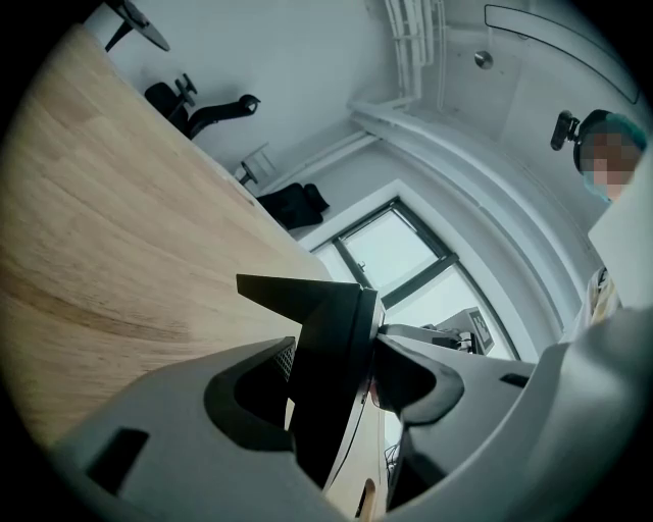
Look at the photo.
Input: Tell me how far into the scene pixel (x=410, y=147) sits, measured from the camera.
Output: 1166 mm
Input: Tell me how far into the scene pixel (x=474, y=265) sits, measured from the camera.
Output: 1015 mm
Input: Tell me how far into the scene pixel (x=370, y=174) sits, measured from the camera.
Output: 1544 mm
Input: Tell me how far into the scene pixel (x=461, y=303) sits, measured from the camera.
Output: 1123 mm
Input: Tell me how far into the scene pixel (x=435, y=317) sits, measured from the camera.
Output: 1179 mm
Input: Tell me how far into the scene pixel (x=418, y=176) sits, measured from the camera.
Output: 1346 mm
